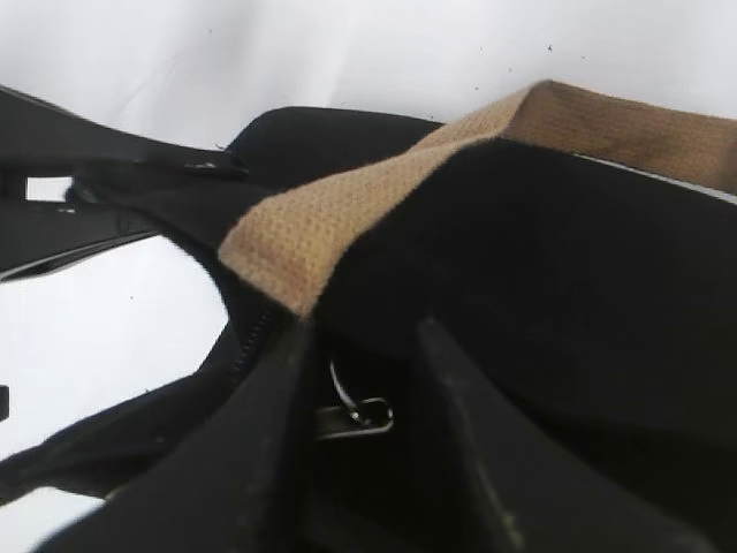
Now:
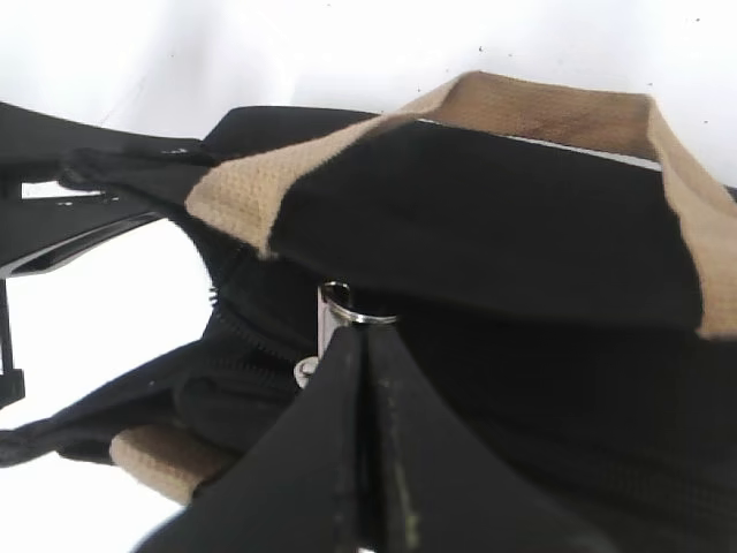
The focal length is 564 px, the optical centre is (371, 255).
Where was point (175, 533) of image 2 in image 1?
on the gripper
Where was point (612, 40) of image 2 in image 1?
[703, 54]
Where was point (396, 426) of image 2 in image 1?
on the gripper
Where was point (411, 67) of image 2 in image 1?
[471, 66]
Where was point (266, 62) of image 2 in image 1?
[310, 49]
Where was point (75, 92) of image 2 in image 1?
[104, 65]
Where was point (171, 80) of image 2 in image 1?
[206, 59]
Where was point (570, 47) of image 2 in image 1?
[655, 58]
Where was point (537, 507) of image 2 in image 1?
on the gripper
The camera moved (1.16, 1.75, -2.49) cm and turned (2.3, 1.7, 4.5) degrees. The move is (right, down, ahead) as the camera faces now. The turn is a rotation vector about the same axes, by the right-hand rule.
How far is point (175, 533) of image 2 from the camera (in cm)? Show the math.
In image 1: it moves with the camera, so can't triangulate
Depth ≈ 5.7 cm
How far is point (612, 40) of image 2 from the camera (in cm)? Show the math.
In image 1: (703, 54)
Lens distortion: small
With the camera's turn undone = (703, 54) rotated by (-2.3, -1.7, -4.5) degrees = (661, 58)
Disparity in x = 661 - 612 = 49 px
Pixels from centre = 661 - 371 = 290 px
Depth = (focal length · move right - pixels from centre · move ahead) / disparity = (564 · 1.16 - 290 · (-2.49)) / 49 = (654.24 - (-722.1)) / 49 = 1376.34 / 49 = 28.1 cm
